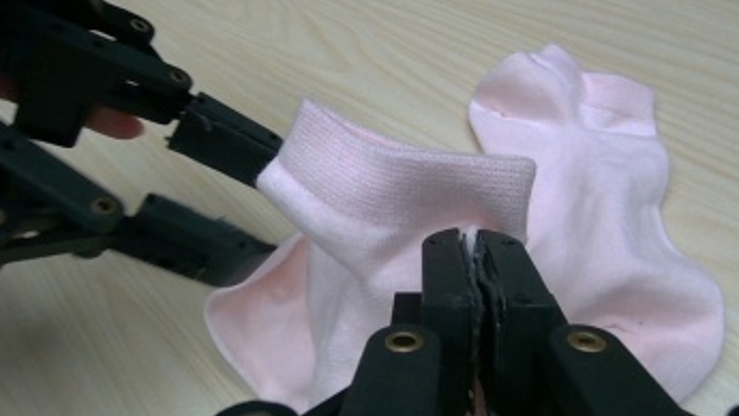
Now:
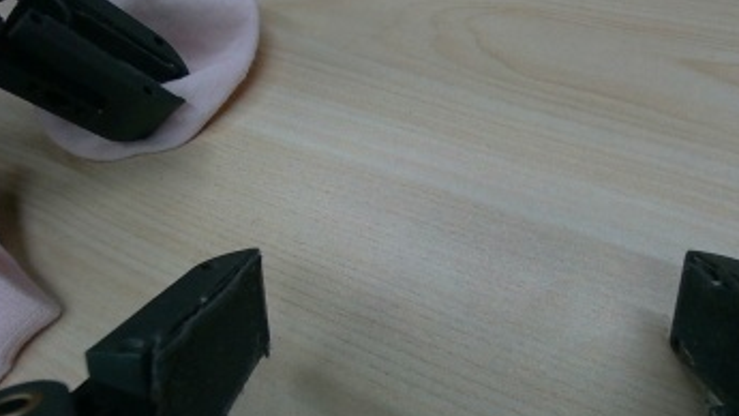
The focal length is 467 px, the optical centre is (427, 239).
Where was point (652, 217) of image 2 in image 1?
out of view
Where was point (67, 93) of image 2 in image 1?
moved
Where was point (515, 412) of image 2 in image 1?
out of view
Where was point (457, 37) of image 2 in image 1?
out of view
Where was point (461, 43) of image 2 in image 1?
out of view
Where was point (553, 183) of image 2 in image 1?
out of view
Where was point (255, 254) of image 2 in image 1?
on the gripper
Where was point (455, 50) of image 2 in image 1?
out of view
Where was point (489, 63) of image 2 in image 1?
out of view
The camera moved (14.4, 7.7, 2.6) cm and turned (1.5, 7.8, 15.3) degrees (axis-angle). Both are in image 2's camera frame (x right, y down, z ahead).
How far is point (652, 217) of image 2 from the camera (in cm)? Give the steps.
Match in image 1: out of view, so can't triangulate
Depth: about 11.6 cm
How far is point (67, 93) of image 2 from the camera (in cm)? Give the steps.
Match in image 1: it moved, so can't triangulate
Depth: about 12.6 cm
